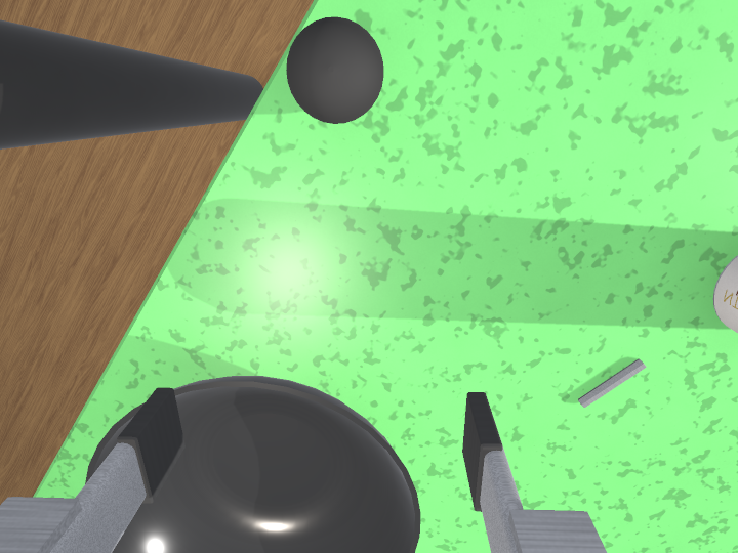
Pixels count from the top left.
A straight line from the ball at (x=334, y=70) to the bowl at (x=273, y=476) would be 237 millimeters long.
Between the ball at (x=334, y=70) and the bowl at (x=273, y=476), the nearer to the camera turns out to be the ball.
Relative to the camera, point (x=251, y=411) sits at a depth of 266 millimeters.
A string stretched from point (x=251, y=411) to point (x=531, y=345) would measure 165 millimeters.
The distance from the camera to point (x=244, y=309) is 248 millimeters.
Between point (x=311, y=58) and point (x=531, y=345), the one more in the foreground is point (x=311, y=58).
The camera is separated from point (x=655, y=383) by 260 millimeters.
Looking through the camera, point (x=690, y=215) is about 225 millimeters away.
